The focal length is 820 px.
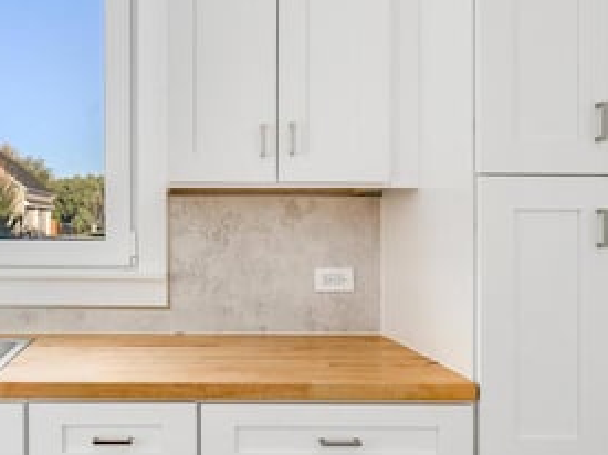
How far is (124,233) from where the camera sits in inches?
95.4

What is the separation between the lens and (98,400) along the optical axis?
171cm

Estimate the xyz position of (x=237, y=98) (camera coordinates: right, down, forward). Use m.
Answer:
(-0.18, -0.34, 2.17)

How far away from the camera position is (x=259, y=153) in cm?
217

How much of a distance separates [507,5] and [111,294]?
1.29m

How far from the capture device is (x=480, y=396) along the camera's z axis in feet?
6.08

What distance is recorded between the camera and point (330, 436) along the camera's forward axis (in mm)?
1797

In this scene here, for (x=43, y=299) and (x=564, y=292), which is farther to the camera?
(x=43, y=299)

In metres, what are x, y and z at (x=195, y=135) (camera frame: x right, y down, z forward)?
(-0.29, -0.24, 2.15)

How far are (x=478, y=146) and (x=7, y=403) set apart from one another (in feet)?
3.76

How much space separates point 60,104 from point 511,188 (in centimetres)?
131

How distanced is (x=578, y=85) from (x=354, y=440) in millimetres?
897

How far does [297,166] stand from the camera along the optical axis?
2.19 meters

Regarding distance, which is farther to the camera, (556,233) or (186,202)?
(186,202)

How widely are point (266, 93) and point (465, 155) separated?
55 centimetres

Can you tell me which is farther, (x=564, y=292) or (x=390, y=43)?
(x=390, y=43)

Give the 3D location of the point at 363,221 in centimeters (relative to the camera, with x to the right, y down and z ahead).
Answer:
(17, -2, 254)

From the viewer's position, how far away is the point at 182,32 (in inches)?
84.7

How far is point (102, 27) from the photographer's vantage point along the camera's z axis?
242 centimetres

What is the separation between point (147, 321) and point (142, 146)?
1.70ft

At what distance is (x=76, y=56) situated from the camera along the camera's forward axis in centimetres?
241
